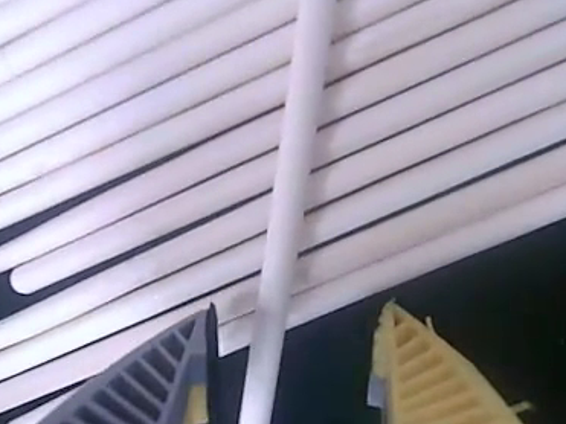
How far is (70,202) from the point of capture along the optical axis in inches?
5.77

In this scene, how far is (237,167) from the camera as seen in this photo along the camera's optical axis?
13.8 cm

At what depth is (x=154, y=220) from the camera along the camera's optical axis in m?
0.143

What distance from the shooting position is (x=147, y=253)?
0.145m

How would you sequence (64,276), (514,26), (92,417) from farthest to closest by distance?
(64,276)
(514,26)
(92,417)

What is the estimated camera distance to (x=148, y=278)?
0.145 metres

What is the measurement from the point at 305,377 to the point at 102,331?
45mm

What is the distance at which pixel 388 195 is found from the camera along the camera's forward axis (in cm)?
13.5

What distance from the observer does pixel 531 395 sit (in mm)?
135

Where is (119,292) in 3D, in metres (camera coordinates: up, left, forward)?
(-0.017, 0.035, 0.147)

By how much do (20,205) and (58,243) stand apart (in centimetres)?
1.1

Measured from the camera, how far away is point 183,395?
10.9 centimetres

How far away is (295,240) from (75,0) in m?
0.063

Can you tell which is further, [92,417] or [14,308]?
[14,308]

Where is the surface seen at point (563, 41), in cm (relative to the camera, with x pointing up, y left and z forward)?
(3.0, -5.0, 12.4)

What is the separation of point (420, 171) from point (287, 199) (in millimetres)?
26

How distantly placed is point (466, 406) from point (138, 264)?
0.245 ft

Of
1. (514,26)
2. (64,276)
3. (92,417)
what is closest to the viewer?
(92,417)

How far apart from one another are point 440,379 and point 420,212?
3.7cm

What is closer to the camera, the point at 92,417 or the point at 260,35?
the point at 92,417

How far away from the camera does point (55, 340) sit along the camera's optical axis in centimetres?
15.3

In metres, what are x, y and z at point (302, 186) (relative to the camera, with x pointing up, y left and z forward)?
(0.005, -0.004, 0.135)
